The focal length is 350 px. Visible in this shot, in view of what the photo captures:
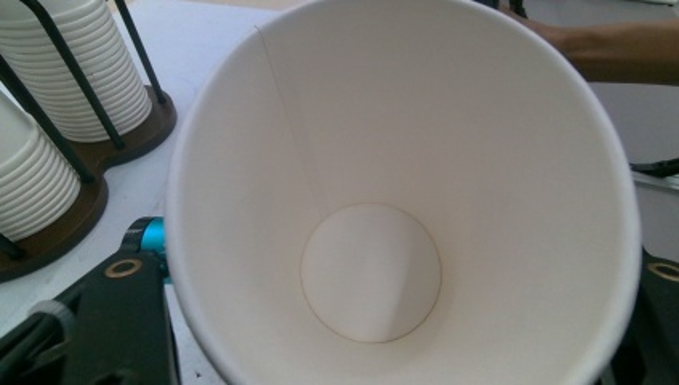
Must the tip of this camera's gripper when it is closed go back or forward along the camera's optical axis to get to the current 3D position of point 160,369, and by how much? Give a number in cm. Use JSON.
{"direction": "back", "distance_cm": 6.5}

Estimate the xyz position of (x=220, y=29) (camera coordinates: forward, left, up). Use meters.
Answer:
(0.447, 0.155, 0.211)

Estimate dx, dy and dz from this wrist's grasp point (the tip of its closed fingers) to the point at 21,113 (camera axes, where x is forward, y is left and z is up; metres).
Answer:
(0.093, 0.200, 0.055)

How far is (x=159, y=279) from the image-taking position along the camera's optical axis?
0.068m

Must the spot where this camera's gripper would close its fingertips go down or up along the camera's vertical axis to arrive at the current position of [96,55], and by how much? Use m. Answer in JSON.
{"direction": "up", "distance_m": 0.105}

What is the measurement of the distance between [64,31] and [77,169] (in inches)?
3.57

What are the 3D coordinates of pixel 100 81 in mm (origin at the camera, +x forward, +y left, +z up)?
(253, 176, 82)

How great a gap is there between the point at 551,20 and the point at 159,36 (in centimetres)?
235.3

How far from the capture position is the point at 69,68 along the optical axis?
0.742 feet

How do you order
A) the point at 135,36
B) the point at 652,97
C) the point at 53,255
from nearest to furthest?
the point at 53,255
the point at 135,36
the point at 652,97

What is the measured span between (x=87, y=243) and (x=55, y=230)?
20 mm

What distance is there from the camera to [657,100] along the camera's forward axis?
1.521m

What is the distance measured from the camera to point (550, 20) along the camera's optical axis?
2051 mm

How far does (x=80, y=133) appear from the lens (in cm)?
27.2

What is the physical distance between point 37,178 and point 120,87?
0.093m

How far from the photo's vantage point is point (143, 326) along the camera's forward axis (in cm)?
5.5

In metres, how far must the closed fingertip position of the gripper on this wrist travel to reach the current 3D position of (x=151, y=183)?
0.221

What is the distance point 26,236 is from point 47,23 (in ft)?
0.433

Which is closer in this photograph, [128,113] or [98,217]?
[98,217]

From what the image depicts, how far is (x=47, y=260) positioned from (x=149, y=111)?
146 mm

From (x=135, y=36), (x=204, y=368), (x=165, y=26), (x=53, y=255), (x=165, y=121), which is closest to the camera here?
(x=204, y=368)

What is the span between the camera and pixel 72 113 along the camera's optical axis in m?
0.258

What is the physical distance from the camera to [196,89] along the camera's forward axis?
0.355 metres

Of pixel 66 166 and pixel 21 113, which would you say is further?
pixel 66 166

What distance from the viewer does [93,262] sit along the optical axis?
22.3 cm

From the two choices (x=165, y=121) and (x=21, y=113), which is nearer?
(x=21, y=113)

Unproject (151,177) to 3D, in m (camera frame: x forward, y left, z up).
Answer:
(0.273, 0.149, 0.012)
